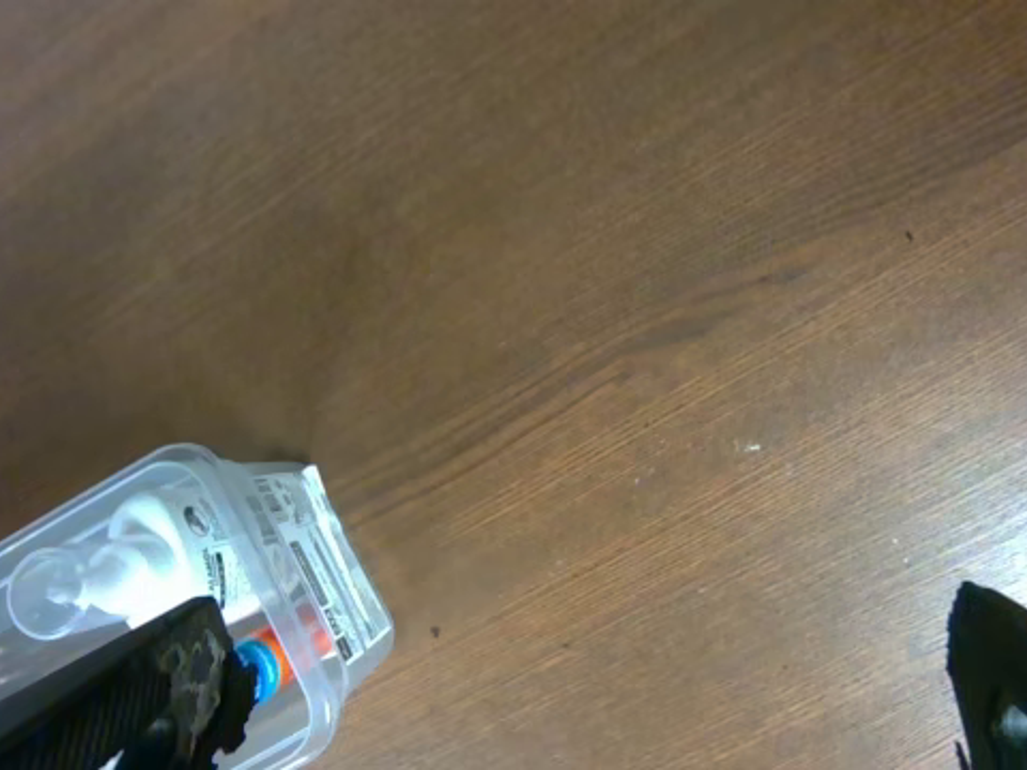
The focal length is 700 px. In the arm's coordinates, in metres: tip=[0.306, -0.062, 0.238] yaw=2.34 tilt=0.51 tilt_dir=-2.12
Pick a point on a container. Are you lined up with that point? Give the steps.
Container: at (22, 610)
Where the gripper would land: (633, 484)
Gap right in the picture ≈ -0.195 m
Gap up in the picture ≈ -0.034 m
Picture right, in the arm's axes = (cos(yaw), sin(yaw)) = (cos(2.34), sin(2.34)) = (-0.696, 0.718)
Picture up, in the arm's axes = (-sin(yaw), cos(yaw)) = (-0.718, -0.696)
Move = gap right · picture right + gap up · picture up = -0.195 · (-0.696, 0.718) + (-0.034) · (-0.718, -0.696) = (0.160, -0.116) m
New position = tip + move = (0.306, -0.062) + (0.160, -0.116) = (0.466, -0.178) m
Distance to move = √(0.160² + (-0.116)²) = 0.198 m
Lined up (within 0.02 m)? 0.198 ≥ 0.02, so no
